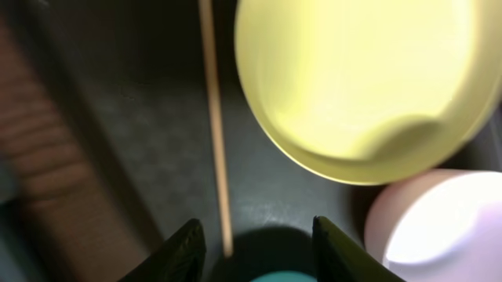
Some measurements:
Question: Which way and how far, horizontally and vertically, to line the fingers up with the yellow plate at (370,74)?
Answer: Right: 3.3 in, up: 1.4 in

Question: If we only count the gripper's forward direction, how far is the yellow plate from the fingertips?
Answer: 4.4 in

